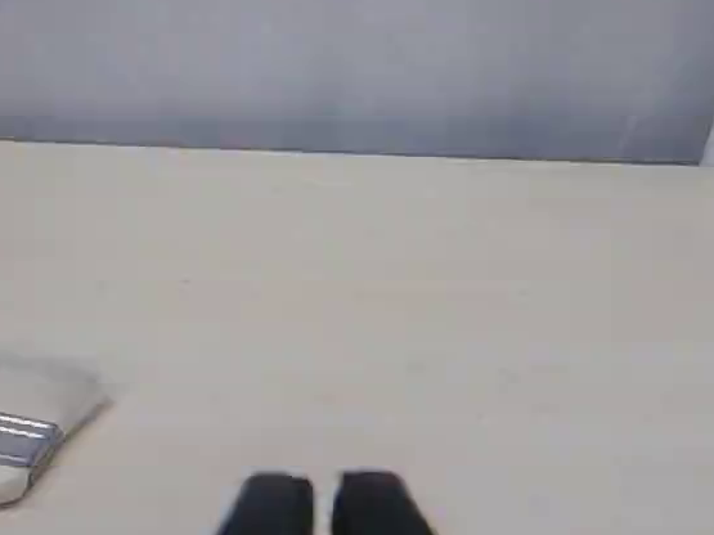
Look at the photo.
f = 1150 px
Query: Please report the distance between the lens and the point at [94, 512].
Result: 15.5 inches.
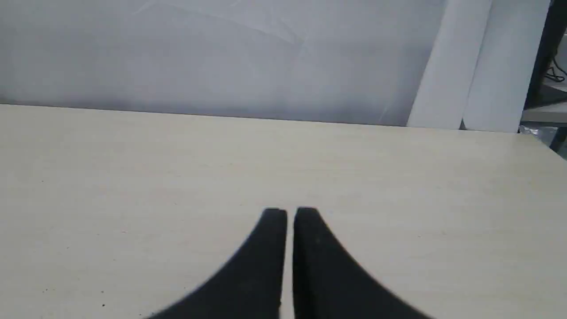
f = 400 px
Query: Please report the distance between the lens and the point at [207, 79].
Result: 26.5 inches.
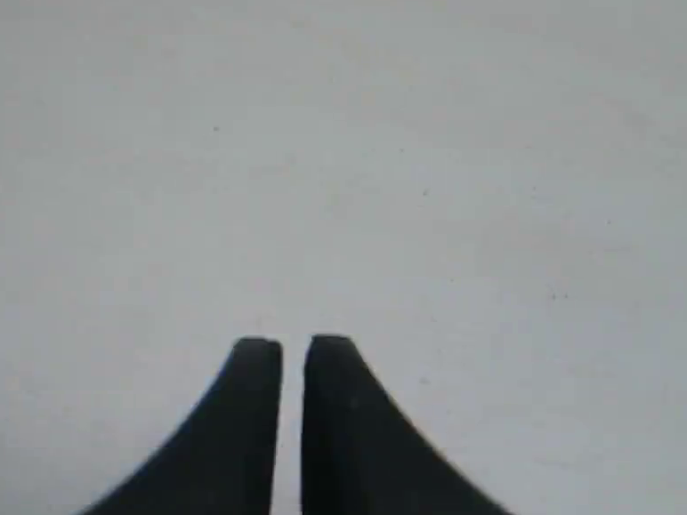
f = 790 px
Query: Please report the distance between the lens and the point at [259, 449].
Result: 3.4 inches.
